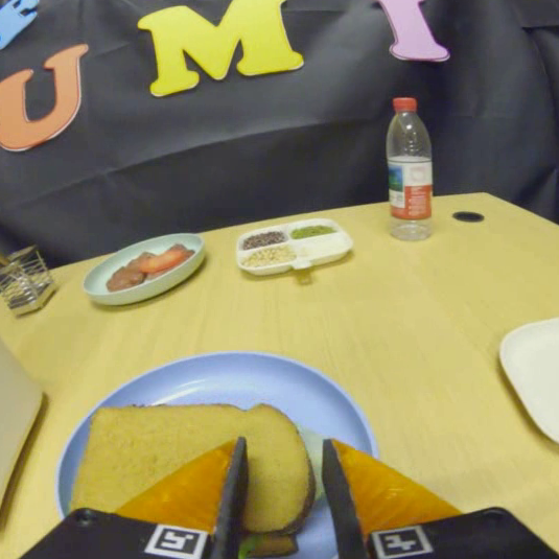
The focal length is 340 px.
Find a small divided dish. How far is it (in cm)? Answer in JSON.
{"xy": [285, 253], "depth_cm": 45.7}
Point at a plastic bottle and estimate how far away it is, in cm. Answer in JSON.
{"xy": [406, 136], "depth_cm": 37.7}
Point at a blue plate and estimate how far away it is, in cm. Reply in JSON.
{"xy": [243, 378], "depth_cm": 23.3}
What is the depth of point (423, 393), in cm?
21.9
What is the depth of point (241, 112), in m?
0.614
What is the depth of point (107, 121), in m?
0.565
